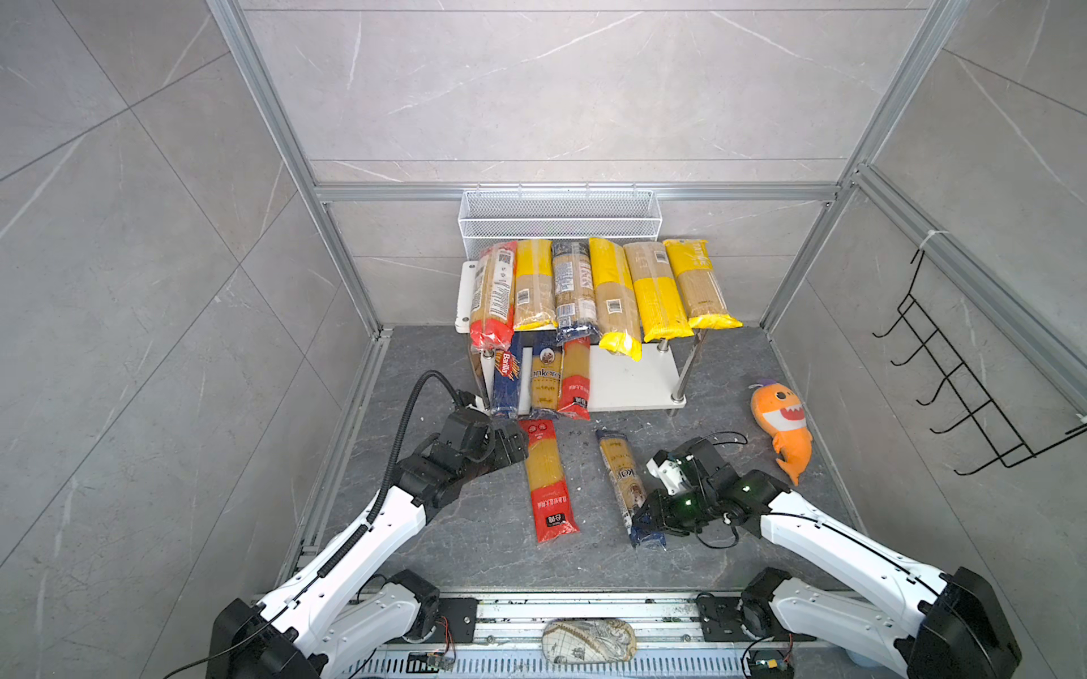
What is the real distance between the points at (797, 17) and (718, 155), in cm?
24.2
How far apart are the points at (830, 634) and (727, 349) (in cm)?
75.9
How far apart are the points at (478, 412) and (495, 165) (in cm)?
57.5
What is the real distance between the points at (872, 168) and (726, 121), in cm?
33.1
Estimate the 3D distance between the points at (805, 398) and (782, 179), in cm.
57.0
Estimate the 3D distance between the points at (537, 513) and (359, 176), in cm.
83.8
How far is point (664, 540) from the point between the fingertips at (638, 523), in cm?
5.7
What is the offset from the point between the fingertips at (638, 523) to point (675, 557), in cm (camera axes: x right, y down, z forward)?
7.9, 8.3, 3.5
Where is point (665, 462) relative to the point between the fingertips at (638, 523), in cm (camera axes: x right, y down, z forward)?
4.4, -12.1, -2.3
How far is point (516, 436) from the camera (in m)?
0.717
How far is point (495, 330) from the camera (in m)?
0.688
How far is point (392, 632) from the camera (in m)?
0.600
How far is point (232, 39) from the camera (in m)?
0.711
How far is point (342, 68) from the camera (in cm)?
76.8
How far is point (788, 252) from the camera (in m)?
1.082
